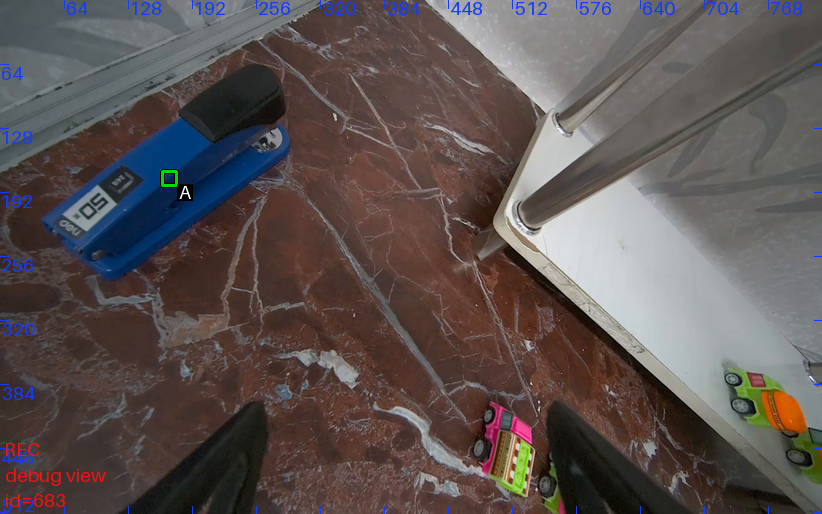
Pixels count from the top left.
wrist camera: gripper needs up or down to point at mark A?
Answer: up
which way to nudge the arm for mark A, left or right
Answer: left
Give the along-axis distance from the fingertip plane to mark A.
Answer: 10.2 cm
